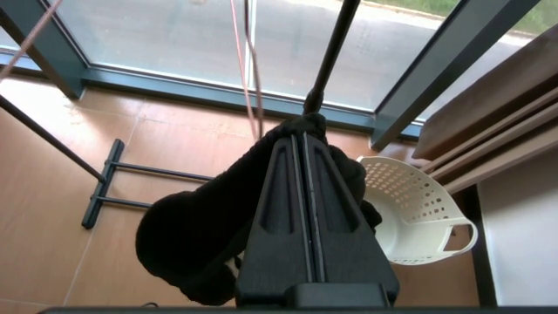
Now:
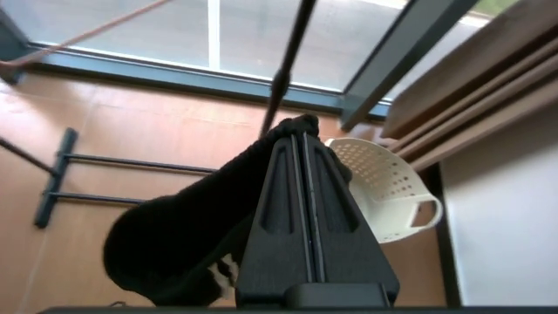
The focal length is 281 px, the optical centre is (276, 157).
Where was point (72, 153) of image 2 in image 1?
[118, 161]
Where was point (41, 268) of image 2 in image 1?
[85, 266]
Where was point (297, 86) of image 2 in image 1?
[329, 105]
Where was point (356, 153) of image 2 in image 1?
[386, 172]
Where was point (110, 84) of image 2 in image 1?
[155, 100]
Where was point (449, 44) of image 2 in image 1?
[487, 65]
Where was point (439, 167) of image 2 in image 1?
[477, 191]
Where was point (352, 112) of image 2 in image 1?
[383, 131]
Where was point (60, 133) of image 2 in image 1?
[109, 144]
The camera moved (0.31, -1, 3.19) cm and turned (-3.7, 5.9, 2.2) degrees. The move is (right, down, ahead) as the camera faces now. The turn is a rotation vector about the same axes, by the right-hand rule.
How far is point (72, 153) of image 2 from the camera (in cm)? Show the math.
Same point in image 1: (118, 161)
Lens distortion: small
With the camera's turn undone = (118, 161) rotated by (3.7, -5.9, -2.2) degrees = (77, 150)
Disparity in x = 77 - 72 = 5 px, too small to triangulate
Estimated depth ≈ 113.0 cm
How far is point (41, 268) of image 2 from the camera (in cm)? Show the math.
Same point in image 1: (85, 266)
Lens distortion: small
With the camera's turn undone = (85, 266) rotated by (3.7, -5.9, -2.2) degrees = (49, 261)
Disparity in x = 49 - 41 = 8 px, too small to triangulate
Estimated depth ≈ 97.2 cm
